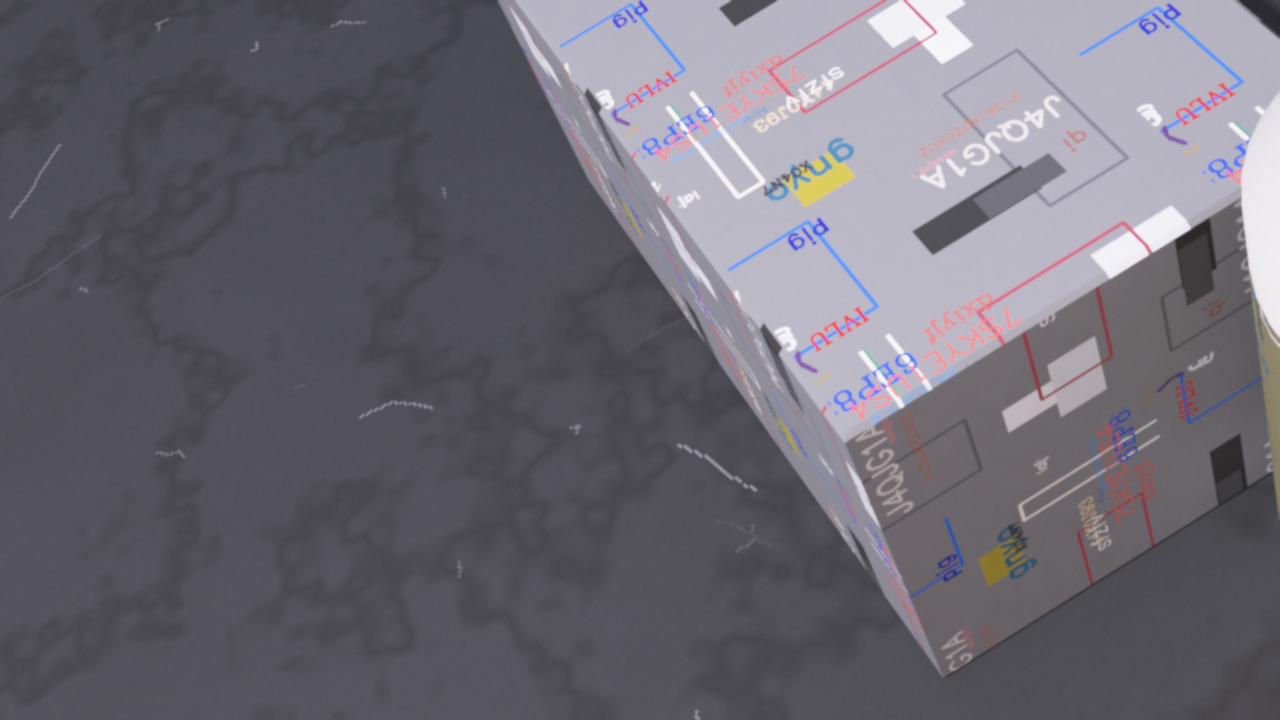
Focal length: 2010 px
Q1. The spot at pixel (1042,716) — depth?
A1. 11.5 inches from the camera.

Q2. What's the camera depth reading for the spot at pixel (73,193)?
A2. Depth: 16.8 inches.

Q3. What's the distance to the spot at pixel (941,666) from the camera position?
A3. The camera is 11.7 inches from the spot at pixel (941,666).

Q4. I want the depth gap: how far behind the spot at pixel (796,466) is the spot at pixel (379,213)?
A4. The spot at pixel (379,213) sits 2.8 inches further back.

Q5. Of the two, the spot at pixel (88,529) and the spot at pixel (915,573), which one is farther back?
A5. The spot at pixel (88,529), it's more distant.

